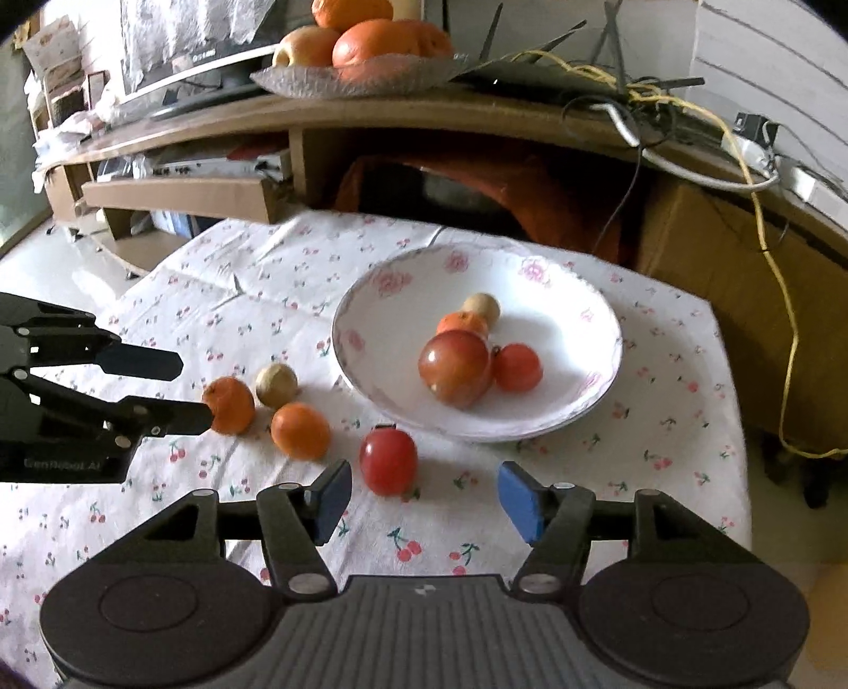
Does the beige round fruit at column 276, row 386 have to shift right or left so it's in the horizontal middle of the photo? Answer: Right
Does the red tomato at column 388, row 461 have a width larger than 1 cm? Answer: Yes
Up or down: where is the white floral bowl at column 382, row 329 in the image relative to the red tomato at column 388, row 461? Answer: Up
